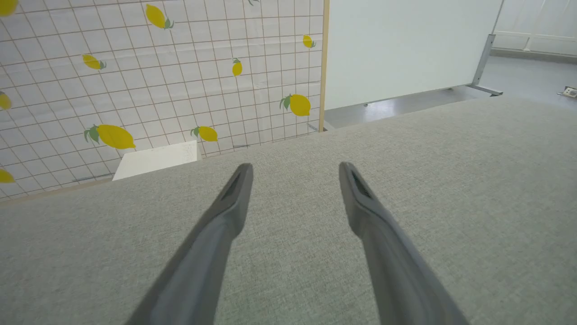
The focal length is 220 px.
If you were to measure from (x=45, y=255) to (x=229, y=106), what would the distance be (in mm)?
596

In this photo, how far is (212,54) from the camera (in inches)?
24.09

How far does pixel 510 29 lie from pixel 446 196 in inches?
128.01

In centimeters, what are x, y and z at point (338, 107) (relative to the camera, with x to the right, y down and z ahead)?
(25.2, -22.3, 105.7)

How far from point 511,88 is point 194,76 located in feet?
6.567

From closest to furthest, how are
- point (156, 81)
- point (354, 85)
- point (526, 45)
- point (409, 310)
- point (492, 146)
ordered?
point (409, 310) < point (492, 146) < point (156, 81) < point (354, 85) < point (526, 45)

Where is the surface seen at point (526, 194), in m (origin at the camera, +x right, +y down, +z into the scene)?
(0.206, 0.035, 0.177)

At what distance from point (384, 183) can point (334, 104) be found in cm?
89.3

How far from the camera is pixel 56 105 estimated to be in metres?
0.542

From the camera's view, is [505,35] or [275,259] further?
[505,35]

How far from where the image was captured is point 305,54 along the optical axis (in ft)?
2.294

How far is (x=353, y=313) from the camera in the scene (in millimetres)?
114

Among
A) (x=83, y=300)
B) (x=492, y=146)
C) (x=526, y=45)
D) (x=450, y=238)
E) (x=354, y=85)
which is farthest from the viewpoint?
(x=526, y=45)

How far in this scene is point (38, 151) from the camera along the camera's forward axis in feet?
1.900

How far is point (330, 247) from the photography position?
14.8 cm

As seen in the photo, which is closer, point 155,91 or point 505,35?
point 155,91

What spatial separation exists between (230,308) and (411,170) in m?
0.193

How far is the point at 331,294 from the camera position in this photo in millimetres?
122

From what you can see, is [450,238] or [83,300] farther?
[450,238]

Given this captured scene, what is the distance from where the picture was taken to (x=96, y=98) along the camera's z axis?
1.864 ft

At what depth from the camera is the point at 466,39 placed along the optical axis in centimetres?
112.2

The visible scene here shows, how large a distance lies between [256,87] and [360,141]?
50.5 cm

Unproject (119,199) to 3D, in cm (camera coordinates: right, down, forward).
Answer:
(-15.9, 4.4, 20.6)
